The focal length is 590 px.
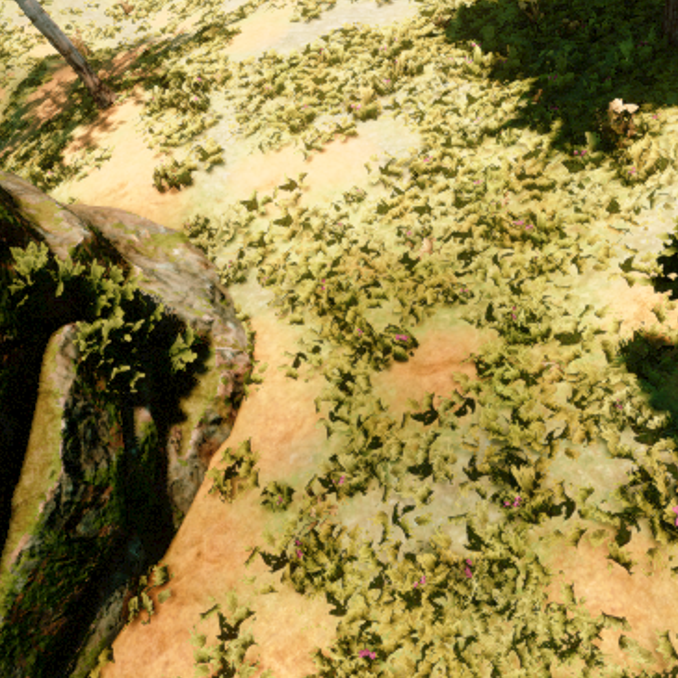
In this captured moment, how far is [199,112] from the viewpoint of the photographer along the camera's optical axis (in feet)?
41.2

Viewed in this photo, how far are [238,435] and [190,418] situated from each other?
0.75 meters

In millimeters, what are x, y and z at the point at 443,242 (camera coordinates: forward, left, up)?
(9821, -1767, 1654)

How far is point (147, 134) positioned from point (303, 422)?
302 inches

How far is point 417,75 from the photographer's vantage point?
12299 millimetres

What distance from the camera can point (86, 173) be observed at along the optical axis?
40.5ft

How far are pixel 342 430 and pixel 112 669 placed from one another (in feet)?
12.9

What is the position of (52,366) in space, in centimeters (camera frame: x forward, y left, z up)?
(707, 328, -29)

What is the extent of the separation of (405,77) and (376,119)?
1.46 meters

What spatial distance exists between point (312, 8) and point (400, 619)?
13722 mm

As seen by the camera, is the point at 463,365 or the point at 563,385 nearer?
the point at 563,385

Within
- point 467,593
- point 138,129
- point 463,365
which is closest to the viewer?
point 467,593

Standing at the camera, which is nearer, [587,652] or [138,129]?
[587,652]

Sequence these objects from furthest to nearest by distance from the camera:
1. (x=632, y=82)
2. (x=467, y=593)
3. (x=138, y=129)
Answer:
(x=138, y=129), (x=632, y=82), (x=467, y=593)

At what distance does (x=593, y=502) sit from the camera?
6610 mm

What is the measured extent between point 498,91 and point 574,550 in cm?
859

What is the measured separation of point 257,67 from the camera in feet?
43.3

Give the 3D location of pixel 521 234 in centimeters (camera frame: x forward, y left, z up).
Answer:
(924, -292, 168)

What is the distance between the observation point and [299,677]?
676cm

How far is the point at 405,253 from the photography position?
9859mm

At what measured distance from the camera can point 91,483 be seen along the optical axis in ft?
22.6

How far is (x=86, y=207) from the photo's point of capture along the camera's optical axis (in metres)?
10.8

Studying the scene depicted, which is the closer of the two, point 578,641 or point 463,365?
point 578,641
